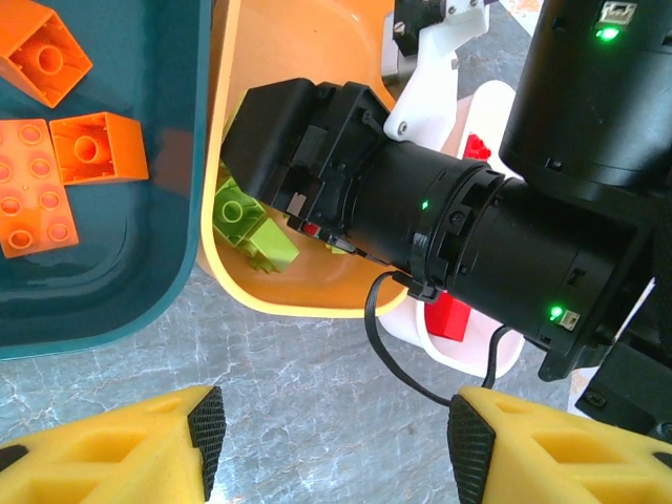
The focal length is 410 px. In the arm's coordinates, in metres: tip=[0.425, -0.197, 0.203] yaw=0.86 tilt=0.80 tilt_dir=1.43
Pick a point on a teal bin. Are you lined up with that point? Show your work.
Teal bin: pixel (87, 294)
Going straight down, the gripper lands at: (163, 321)
Gap right in the picture ≈ -0.022 m
Gap up in the picture ≈ 0.009 m
Picture right, in the arm's axes = (cos(yaw), sin(yaw)) = (cos(0.86), sin(0.86)) = (0.652, 0.758)
Picture up, in the arm's axes = (-sin(yaw), cos(yaw)) = (-0.758, 0.652)
Move = gap right * picture right + gap up * picture up = -0.022 * (0.652, 0.758) + 0.009 * (-0.758, 0.652) = (-0.021, -0.011) m
New position = tip + move = (0.425, -0.197) + (-0.021, -0.011) = (0.404, -0.208) m
Distance to move = sqrt((-0.021)^2 + (-0.011)^2) = 0.024 m
Lined up (within 0.02 m)? 0.024 >= 0.02, so no
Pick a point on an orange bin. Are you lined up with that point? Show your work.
Orange bin: pixel (267, 42)
Going straight down, the gripper lands at: (163, 321)
Gap right in the picture ≈ 0.093 m
Gap up in the picture ≈ 0.170 m
Picture right, in the arm's axes = (cos(yaw), sin(yaw)) = (cos(0.86), sin(0.86)) = (0.652, 0.758)
Picture up, in the arm's axes = (-sin(yaw), cos(yaw)) = (-0.758, 0.652)
Move = gap right * picture right + gap up * picture up = 0.093 * (0.652, 0.758) + 0.170 * (-0.758, 0.652) = (-0.068, 0.181) m
New position = tip + move = (0.425, -0.197) + (-0.068, 0.181) = (0.357, -0.016) m
Distance to move = sqrt((-0.068)^2 + 0.181^2) = 0.193 m
Lined up (within 0.02 m)? 0.193 >= 0.02, so no
